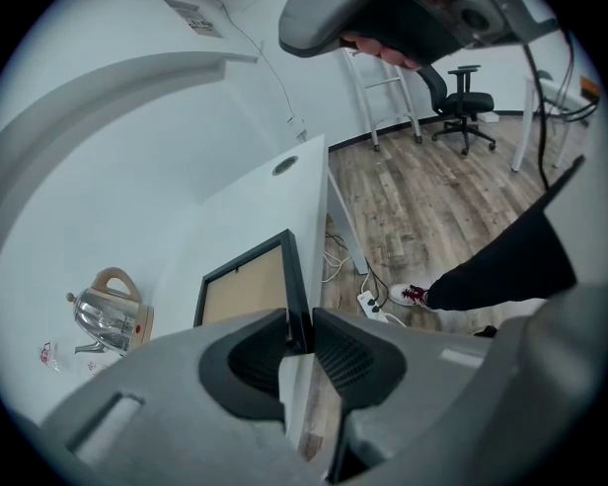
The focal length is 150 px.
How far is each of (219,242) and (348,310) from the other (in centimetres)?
74.0

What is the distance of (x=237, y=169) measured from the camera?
2.586ft

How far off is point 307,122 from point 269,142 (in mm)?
734

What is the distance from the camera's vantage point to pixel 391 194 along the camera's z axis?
40.91 inches

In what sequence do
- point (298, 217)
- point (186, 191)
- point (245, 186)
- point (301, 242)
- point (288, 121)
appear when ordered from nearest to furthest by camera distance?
point (301, 242)
point (298, 217)
point (245, 186)
point (186, 191)
point (288, 121)

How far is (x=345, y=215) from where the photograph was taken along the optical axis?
20.58 inches

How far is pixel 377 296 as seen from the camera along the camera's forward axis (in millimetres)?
734

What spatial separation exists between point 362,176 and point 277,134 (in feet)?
2.955

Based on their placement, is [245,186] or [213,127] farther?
[213,127]

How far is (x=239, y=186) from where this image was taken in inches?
15.92

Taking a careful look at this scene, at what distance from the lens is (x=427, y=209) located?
0.835 metres

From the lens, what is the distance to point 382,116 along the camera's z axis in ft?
4.388

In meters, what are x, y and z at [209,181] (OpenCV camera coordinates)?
(-0.460, -0.299, 0.619)

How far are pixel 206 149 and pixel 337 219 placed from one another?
29.39 inches

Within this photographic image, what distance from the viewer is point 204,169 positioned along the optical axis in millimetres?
597

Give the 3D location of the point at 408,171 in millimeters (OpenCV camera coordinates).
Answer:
(921, -631, 1078)

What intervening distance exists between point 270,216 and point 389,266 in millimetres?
804

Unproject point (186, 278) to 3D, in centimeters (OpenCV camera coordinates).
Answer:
(-25.9, 8.0, 27.1)

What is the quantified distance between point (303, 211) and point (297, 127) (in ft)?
5.662

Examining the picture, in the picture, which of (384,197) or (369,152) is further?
(369,152)

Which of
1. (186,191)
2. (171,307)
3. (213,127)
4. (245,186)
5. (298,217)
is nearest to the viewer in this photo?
(298,217)

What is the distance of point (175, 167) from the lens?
46.7 cm

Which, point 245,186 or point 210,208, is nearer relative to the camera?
point 245,186
